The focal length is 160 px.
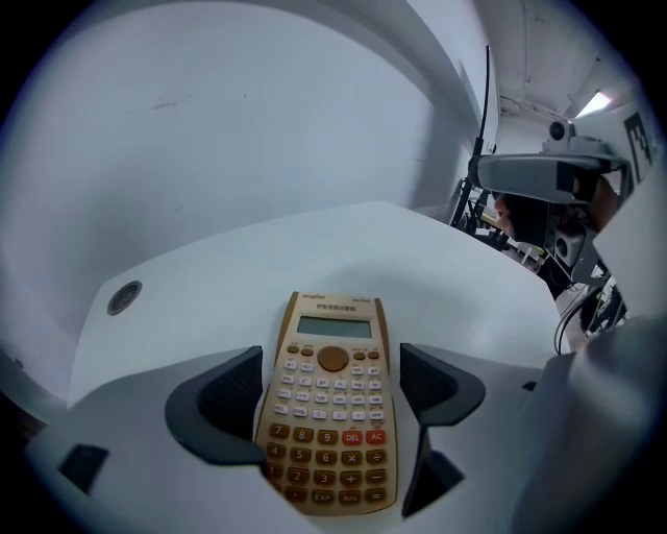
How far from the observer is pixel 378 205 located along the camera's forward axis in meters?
0.517

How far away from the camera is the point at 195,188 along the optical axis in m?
0.269

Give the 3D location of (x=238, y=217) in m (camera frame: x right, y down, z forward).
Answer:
(-0.258, -0.130, 0.375)

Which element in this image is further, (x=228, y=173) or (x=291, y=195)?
(x=291, y=195)

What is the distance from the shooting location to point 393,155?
63.4cm

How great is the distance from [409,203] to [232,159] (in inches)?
39.56

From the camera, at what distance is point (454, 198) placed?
152.5cm

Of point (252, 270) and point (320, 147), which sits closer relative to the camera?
point (252, 270)

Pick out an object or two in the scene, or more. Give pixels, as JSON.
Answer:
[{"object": "tan calculator", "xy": [332, 403]}, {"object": "round grommet", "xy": [124, 298]}]

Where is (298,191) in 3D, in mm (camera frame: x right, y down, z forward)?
(-111, -230, 453)

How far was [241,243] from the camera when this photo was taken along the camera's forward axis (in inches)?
10.00

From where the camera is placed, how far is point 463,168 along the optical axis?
1.447 m

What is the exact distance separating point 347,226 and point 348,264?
0.466 feet

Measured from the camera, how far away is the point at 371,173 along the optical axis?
0.610 meters

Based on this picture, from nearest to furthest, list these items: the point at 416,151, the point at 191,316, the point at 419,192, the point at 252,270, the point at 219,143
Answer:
the point at 191,316, the point at 252,270, the point at 219,143, the point at 416,151, the point at 419,192

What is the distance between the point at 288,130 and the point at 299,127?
1.43 inches

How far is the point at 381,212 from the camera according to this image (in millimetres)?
462

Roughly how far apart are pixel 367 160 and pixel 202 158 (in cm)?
55.7
